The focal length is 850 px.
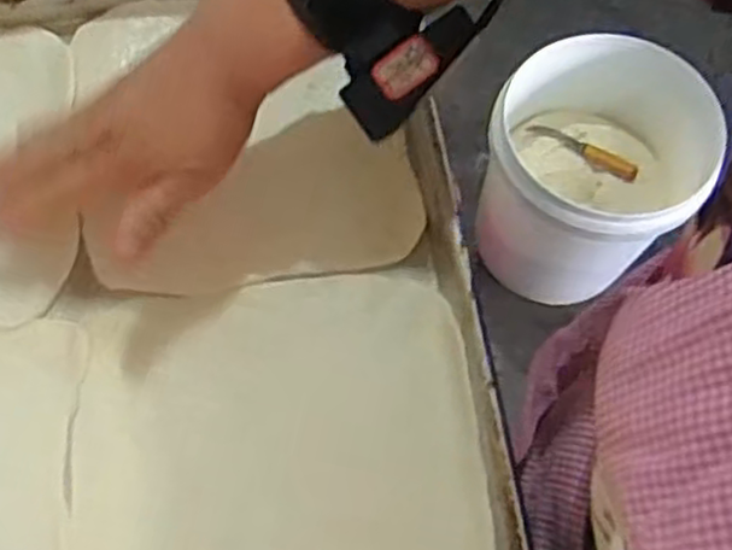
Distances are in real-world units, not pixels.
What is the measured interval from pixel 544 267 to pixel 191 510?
1062mm

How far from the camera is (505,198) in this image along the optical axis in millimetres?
1327

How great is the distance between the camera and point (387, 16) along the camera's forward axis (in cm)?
38.5

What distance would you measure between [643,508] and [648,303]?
0.075 meters

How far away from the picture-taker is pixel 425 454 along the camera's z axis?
42.5 centimetres

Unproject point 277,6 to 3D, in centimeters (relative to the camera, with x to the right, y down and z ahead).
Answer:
(-3.9, -12.0, 37.4)

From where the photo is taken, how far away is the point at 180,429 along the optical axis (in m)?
0.416

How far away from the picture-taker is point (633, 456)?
31.2 cm

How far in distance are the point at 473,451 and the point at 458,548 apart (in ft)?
0.154

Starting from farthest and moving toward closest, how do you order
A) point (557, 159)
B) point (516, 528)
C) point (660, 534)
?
1. point (557, 159)
2. point (516, 528)
3. point (660, 534)

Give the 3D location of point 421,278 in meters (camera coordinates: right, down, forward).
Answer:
(0.029, 0.002, 0.448)

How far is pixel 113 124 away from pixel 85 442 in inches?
6.11

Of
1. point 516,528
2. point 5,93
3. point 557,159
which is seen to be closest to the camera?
point 516,528

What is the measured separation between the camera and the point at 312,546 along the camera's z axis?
0.401 m

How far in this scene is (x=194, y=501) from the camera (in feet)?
1.320

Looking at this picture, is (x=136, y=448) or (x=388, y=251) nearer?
(x=136, y=448)

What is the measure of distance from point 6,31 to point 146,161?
18.9 cm

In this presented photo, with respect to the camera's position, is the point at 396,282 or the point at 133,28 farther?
the point at 133,28

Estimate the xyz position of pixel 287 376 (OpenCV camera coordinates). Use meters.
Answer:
(-0.041, 0.052, 0.434)

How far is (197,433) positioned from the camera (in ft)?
1.368

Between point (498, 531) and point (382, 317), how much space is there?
11.9cm

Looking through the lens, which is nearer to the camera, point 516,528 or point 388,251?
point 516,528

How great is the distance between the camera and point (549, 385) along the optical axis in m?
0.752
